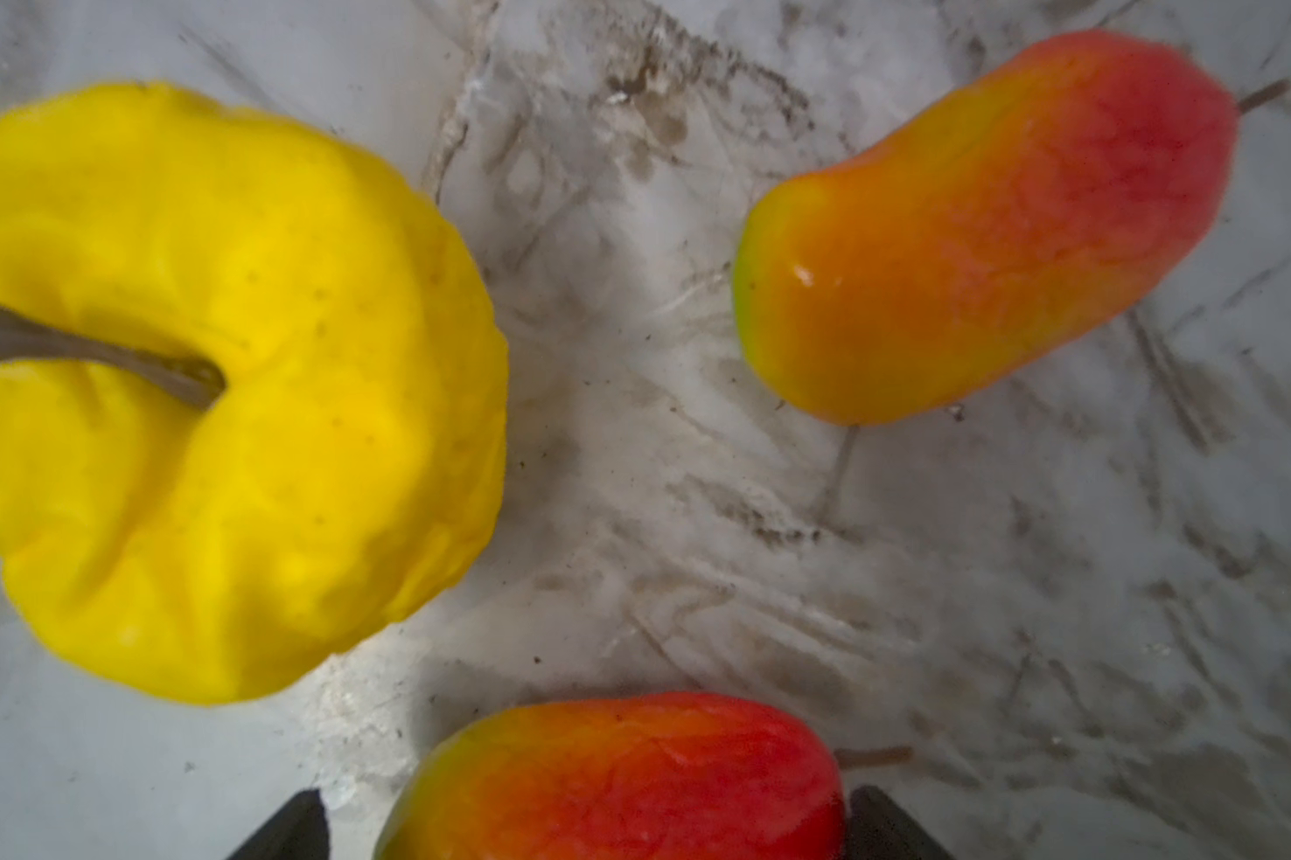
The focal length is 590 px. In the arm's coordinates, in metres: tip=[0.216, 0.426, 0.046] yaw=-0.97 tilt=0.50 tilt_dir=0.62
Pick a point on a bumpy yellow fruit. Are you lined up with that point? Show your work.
Bumpy yellow fruit: pixel (219, 399)
Going straight down, the gripper lands at: (582, 818)
Offset right in the picture ≈ -0.038 m
Offset up in the picture ≈ 0.058 m
Picture right, in the arm's axes = (cos(yaw), sin(yaw)) = (cos(-0.97), sin(-0.97)) = (0.565, -0.825)
Picture up, in the arm's axes = (-sin(yaw), cos(yaw)) = (0.825, 0.565)
Move = offset right × picture right + offset up × picture up = -0.038 × (0.565, -0.825) + 0.058 × (0.825, 0.565) = (0.026, 0.064) m
Goal = tip + move = (0.216, 0.426) + (0.026, 0.064) = (0.242, 0.490) m
Length of the move = √(0.026² + 0.064²) = 0.069 m
Lined up (within 0.02 m)? 0.069 ≥ 0.02, so no
